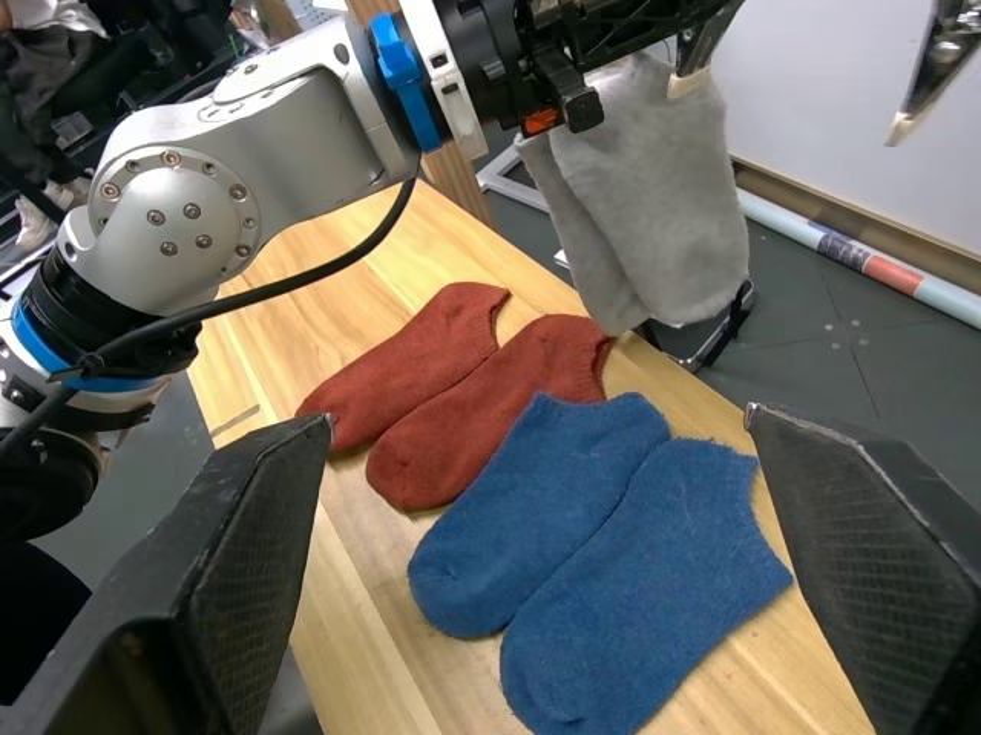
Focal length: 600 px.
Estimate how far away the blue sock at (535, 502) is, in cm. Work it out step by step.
Real size ≈ 16.8 cm
Edge pixels: (436, 627), (619, 397)
Size in the image = √((619 − 436)² + (627 − 397)²) = 294 px
Distance = focal length × real size / size in the image = 600 × 16.8 / 294 = 34.3 cm
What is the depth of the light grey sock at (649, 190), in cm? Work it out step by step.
Real size ≈ 8.4 cm
Edge pixels: (579, 203), (731, 175)
Size in the image = √((731 − 579)² + (203 − 175)²) = 155 px
Distance = focal length × real size / size in the image = 600 × 8.4 / 155 = 32.5 cm
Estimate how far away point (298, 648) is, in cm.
34.4
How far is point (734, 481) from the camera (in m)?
0.314
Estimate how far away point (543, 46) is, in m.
0.202
